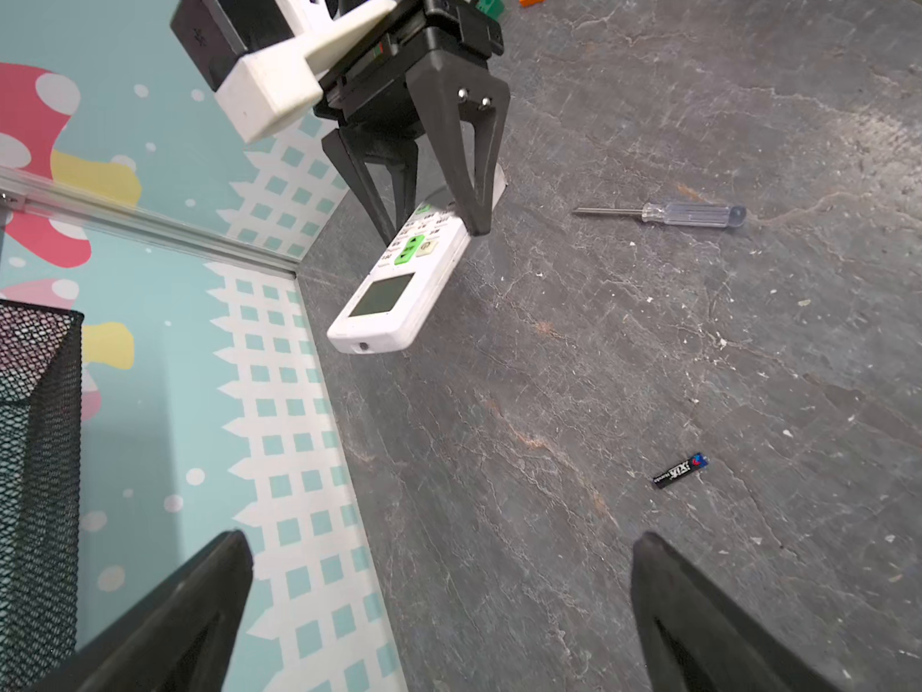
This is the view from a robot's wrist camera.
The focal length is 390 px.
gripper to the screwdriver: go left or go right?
right
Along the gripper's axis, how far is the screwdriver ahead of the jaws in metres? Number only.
0.279
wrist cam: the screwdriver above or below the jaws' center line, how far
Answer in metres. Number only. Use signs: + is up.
0.024
